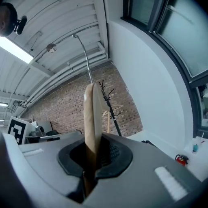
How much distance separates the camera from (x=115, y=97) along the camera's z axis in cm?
150.5

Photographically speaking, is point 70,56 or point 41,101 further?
point 41,101

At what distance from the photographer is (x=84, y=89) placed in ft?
5.155

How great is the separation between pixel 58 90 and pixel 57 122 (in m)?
1.002

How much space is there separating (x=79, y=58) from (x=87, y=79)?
0.675 metres

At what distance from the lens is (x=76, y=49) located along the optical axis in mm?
1139

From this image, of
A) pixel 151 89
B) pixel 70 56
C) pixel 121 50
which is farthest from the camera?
pixel 70 56

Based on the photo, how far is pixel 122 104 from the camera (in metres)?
1.481

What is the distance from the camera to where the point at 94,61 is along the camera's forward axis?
1.434 m

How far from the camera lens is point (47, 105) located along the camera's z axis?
63.55 inches

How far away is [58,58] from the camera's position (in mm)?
1120

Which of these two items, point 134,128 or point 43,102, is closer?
point 134,128

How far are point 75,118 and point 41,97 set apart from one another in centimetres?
174.0

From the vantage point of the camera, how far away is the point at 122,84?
151.9cm

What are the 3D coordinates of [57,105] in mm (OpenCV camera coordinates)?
(-1404, 62, 1587)

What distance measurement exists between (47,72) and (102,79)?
157.5 centimetres

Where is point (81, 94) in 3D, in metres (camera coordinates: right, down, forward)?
(-0.588, -0.245, 1.564)
